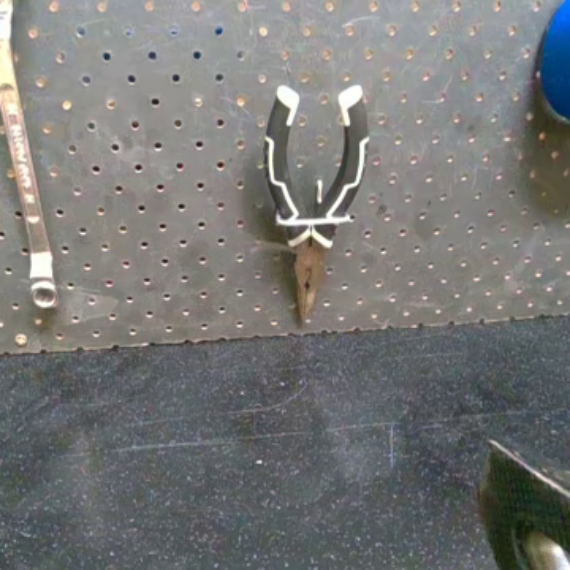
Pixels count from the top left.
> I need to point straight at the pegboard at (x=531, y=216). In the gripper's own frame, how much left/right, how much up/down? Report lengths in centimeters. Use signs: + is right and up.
[20.8, -4.6]
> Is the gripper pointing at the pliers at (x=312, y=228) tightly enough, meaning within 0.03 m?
no
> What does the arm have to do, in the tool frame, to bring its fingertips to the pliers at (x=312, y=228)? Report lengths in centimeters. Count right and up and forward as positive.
[4.3, -3.7, 23.6]
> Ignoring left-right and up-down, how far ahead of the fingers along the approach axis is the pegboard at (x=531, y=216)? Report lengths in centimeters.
29.7
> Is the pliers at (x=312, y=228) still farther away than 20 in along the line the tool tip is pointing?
no
